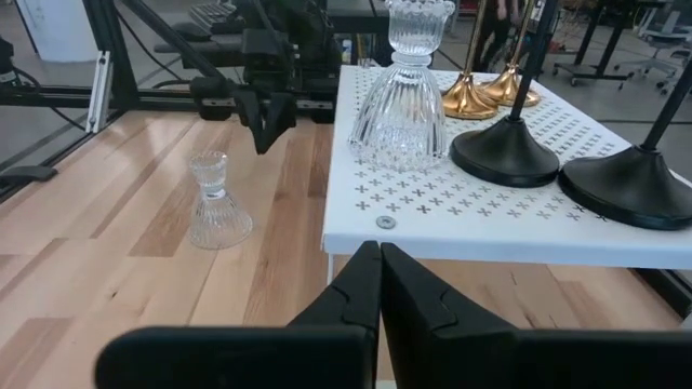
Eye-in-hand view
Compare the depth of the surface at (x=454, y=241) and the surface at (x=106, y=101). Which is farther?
surface at (x=106, y=101)
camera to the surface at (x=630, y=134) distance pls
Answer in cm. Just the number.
292.3
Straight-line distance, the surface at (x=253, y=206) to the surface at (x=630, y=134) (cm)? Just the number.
355.9
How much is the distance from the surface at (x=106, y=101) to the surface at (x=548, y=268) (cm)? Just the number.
73.5
